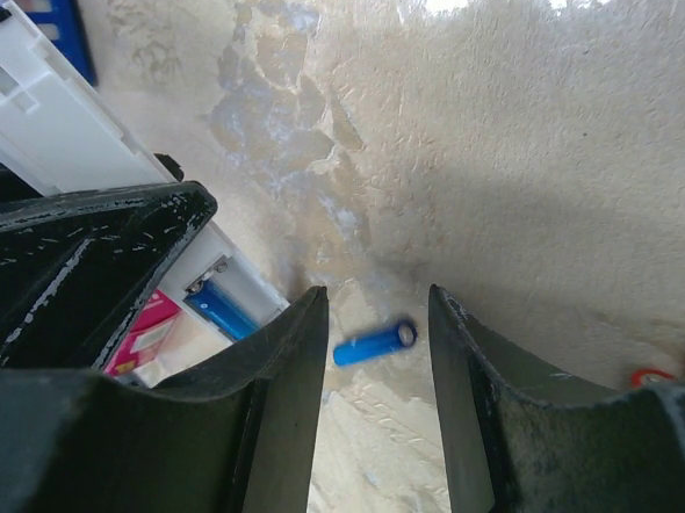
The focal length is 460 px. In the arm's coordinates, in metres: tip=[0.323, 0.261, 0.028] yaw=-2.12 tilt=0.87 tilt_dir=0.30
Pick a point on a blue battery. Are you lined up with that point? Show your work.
Blue battery: pixel (401, 336)
Going straight down, the gripper lands at: (407, 280)
Error right in the picture ≈ -0.003 m
Error up in the picture ≈ -0.024 m
Picture right, in the arm's axes = (cos(yaw), sin(yaw)) = (cos(-2.12), sin(-2.12)) = (-0.522, -0.853)
Picture up, in the arm's axes = (-sin(yaw), cos(yaw)) = (0.853, -0.522)
Move = error right × picture right + error up × picture up = -0.003 × (-0.522, -0.853) + (-0.024) × (0.853, -0.522) = (-0.019, 0.015) m
Target = tip + move = (0.323, 0.261) + (-0.019, 0.015) = (0.304, 0.276) m
Distance to move = √((-0.019)² + 0.015²) = 0.024 m
Lined up (within 0.02 m)? 0.024 ≥ 0.02, so no
